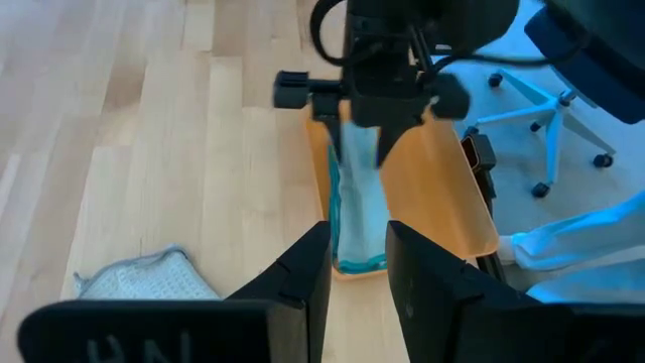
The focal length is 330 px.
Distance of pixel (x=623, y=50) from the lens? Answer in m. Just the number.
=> 1.106
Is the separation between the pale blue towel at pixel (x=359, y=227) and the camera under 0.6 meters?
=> Yes
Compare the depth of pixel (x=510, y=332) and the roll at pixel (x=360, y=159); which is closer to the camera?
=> pixel (x=510, y=332)
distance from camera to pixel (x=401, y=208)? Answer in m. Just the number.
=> 0.432
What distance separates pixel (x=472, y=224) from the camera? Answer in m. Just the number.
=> 0.419
